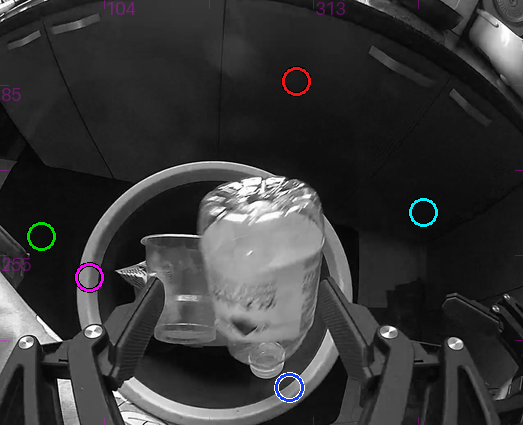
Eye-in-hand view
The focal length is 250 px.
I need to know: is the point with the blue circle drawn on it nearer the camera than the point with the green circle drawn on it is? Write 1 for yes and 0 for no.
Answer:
1
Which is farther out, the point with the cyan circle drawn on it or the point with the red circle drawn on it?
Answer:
the point with the cyan circle drawn on it
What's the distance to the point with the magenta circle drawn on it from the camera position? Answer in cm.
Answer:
16.7cm
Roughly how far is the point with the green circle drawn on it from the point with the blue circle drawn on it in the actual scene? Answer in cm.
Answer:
106.6cm
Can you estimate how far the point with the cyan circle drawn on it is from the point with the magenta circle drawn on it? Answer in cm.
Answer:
88.2cm
